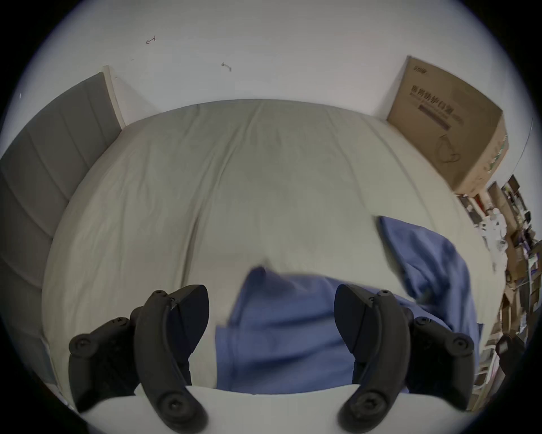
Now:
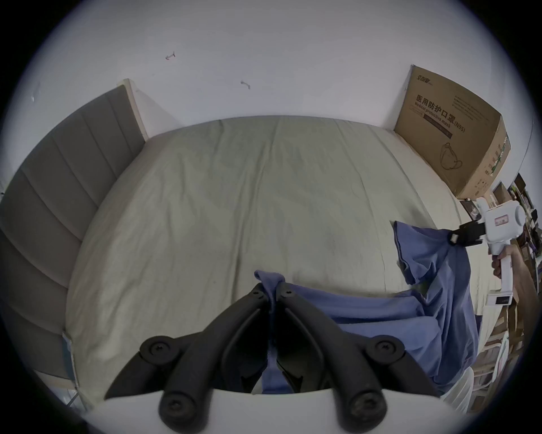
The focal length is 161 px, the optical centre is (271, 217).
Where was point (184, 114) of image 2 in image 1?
[162, 100]
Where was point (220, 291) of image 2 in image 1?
hidden
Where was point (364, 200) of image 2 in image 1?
[354, 190]
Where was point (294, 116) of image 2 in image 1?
[278, 100]
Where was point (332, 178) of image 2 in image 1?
[315, 163]
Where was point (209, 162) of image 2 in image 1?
[175, 146]
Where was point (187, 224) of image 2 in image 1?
[140, 216]
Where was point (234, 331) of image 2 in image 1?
on the gripper
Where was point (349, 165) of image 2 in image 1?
[336, 150]
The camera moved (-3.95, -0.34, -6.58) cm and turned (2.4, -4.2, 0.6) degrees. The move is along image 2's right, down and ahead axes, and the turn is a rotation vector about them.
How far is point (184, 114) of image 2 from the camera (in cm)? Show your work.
In image 1: (162, 100)
Lens distortion: too large to triangulate
Depth by eye: about 61.9 cm
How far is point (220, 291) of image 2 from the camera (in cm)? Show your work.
In image 1: hidden, so can't triangulate
Depth by eye: about 22.9 cm
